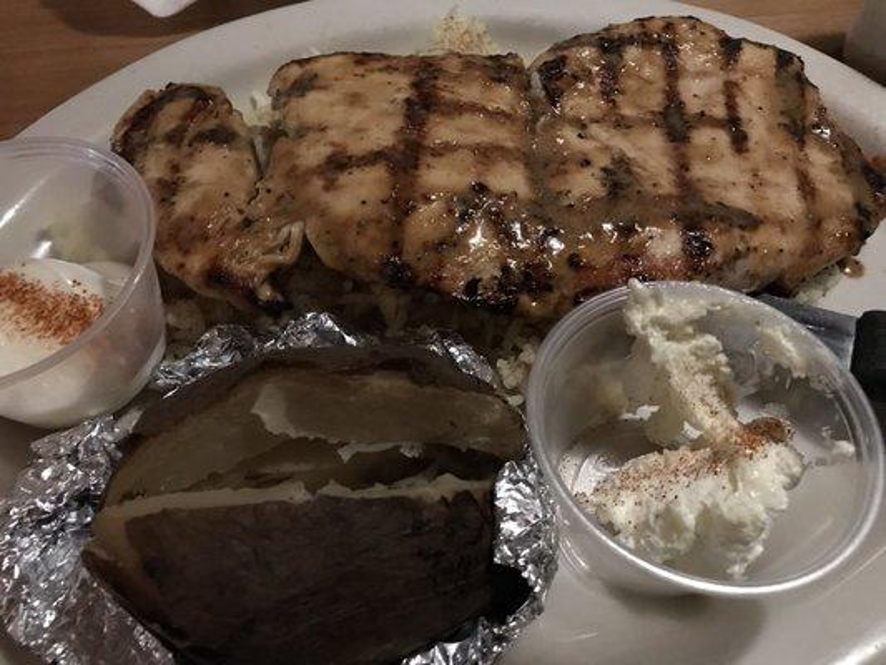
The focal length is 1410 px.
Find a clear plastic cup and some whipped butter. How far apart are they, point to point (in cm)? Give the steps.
Clear plastic cup: at (810, 409), depth ≈ 28.2 cm
Whipped butter: at (690, 444), depth ≈ 27.4 cm
Offset across the image ≈ 2.6 cm
Depth offset = 28.2 − 27.4 = 0.8 cm
Distance = √(offset across the image² + depth offset²) = √(2.6² + 0.8²) = 2.7 cm
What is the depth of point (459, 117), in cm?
30.0
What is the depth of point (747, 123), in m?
0.311
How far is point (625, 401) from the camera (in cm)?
29.1
